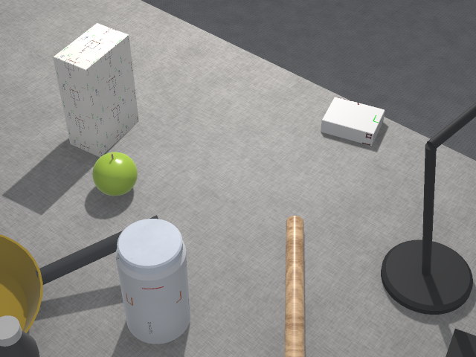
Report the point-to-point distance between the box at x=352, y=120 and the jar at x=154, y=280.
a: 0.91 meters b: 0.50 meters c: 0.28 meters d: 1.66 meters
b
Check: pixel x=118, y=81 nearer than 0.58 meters to camera?
a: No b: Yes
a
In this picture, how far from the camera is the jar at x=154, y=280?
a: 0.90 meters b: 0.44 meters
a
Quick one: depth of the box at x=352, y=120?
a: 1.26 meters b: 0.72 meters c: 3.88 meters d: 2.21 meters
a
Please report how much more distance separates the camera from pixel x=121, y=107 than from pixel x=146, y=318.
a: 0.94 meters b: 0.52 meters c: 1.70 meters d: 0.29 meters
d
What's the z-distance of pixel x=105, y=44 from the camera?
a: 1.16 meters b: 1.99 meters
a
